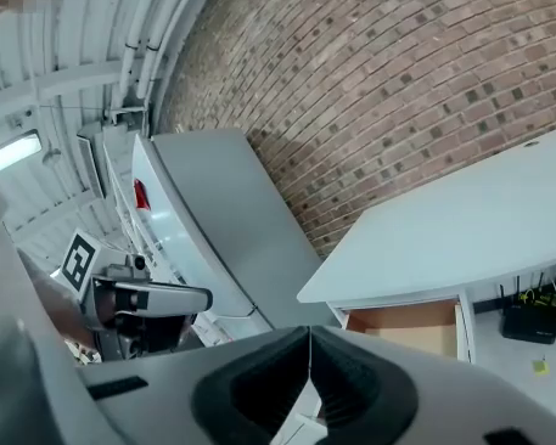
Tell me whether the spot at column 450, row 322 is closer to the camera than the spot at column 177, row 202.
yes
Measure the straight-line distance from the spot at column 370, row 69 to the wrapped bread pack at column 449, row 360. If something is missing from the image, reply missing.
missing
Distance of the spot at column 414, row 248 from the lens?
30.6 cm
